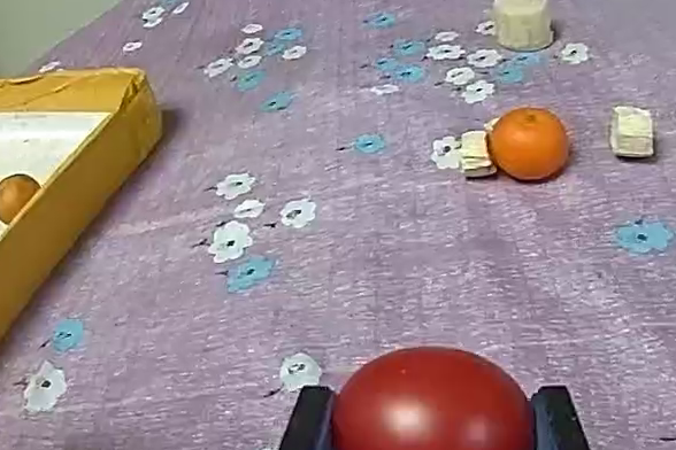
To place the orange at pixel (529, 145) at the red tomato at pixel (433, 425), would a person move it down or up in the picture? Down
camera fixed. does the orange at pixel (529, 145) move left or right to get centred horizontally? Left
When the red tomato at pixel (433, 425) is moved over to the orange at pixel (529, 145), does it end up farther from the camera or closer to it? Farther
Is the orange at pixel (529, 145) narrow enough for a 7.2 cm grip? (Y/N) Y
